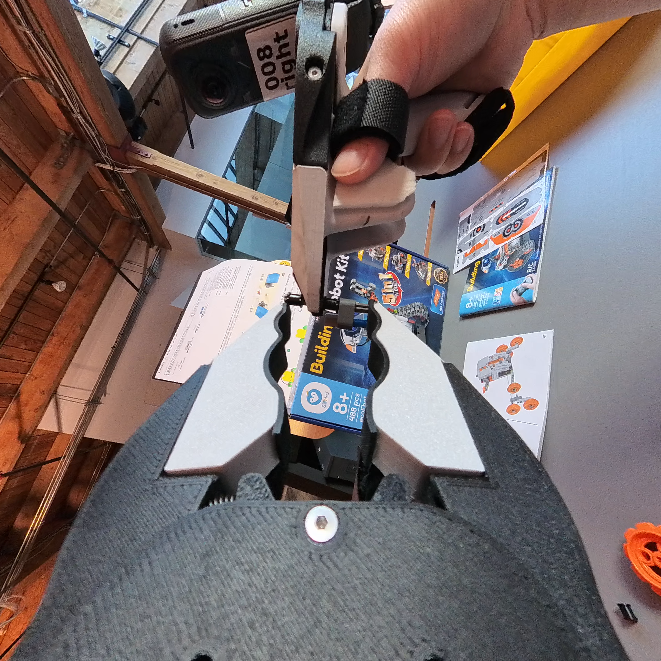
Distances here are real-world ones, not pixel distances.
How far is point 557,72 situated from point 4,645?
755.8 cm

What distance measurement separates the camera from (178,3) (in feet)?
11.459

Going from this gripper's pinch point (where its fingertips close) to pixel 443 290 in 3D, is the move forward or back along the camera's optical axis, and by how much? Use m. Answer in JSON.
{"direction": "forward", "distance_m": 0.348}

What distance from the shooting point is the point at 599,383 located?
9.61 inches

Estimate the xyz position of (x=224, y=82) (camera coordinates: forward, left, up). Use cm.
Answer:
(17.1, 6.5, 15.3)

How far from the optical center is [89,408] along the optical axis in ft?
11.888

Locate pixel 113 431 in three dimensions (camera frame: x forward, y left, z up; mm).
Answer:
(3853, 3020, -1408)

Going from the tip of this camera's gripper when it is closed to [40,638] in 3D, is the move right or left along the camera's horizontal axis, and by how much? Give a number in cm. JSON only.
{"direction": "left", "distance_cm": 4.3}

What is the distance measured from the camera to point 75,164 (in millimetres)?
2714

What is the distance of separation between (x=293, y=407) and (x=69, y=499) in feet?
22.917

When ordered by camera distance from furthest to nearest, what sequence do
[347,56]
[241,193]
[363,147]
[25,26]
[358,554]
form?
[241,193] > [25,26] > [347,56] > [363,147] > [358,554]

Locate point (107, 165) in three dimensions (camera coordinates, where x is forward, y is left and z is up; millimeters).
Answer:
(2929, 2350, 1740)

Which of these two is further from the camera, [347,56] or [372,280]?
[372,280]

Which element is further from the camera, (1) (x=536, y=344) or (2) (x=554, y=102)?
(2) (x=554, y=102)

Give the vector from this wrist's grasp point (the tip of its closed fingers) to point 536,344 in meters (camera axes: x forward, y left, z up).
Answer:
(0.158, -0.232, -0.030)

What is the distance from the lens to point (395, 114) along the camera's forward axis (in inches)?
4.61

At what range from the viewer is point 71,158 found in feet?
8.879

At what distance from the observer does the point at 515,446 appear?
0.067m

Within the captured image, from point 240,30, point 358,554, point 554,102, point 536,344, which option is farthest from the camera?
point 554,102

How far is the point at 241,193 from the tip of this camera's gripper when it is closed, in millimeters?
3464

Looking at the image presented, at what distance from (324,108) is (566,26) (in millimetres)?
127

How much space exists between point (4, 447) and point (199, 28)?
15.520 feet

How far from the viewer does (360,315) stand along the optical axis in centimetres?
40.8

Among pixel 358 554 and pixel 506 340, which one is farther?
pixel 506 340

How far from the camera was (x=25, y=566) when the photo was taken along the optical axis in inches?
137.65

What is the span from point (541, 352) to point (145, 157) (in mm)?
3837

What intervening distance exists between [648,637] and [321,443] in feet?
5.739
